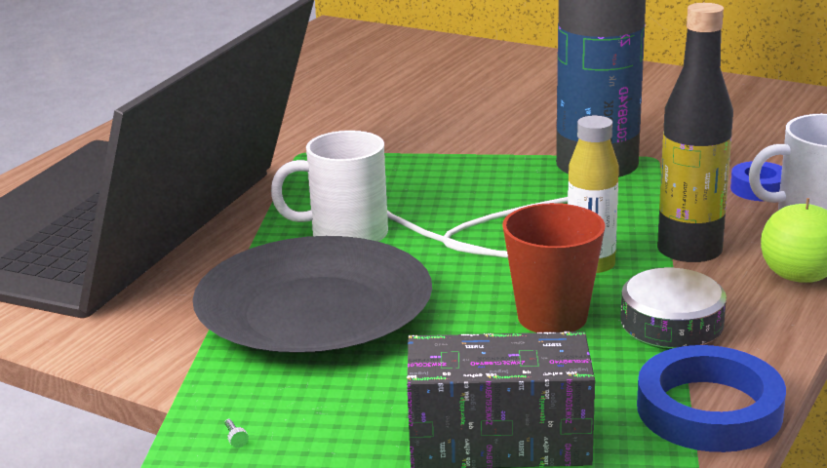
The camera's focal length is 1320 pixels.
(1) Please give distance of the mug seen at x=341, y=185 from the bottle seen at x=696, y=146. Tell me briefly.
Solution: distance from the mug seen at x=341, y=185 to the bottle seen at x=696, y=146 is roughly 32.5 centimeters
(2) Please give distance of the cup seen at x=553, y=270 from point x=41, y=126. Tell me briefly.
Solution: distance from the cup seen at x=553, y=270 to point x=41, y=126 is roughly 278.4 centimeters
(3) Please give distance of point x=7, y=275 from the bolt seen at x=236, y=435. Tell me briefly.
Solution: distance from point x=7, y=275 to the bolt seen at x=236, y=435 is roughly 35.9 centimeters
